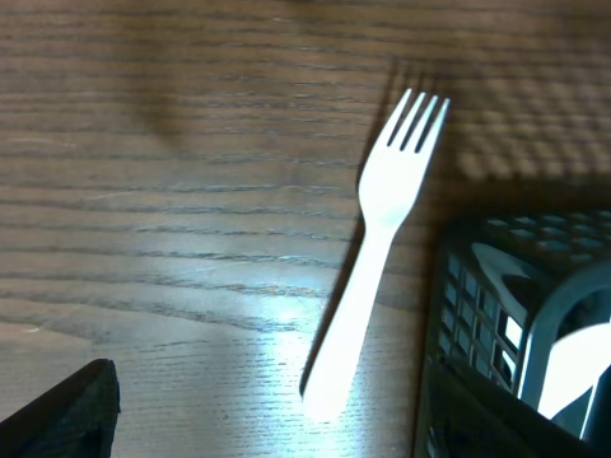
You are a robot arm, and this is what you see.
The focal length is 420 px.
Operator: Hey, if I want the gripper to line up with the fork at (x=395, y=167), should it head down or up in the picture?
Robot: Up
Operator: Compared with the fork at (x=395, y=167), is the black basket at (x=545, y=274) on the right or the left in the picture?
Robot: Right
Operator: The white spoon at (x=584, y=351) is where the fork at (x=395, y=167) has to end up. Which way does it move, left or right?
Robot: Right
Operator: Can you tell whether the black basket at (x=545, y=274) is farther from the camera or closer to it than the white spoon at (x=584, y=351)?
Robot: Closer
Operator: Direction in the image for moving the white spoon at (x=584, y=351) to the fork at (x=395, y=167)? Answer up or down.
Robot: Up
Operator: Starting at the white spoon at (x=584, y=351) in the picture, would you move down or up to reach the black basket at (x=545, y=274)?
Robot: Up
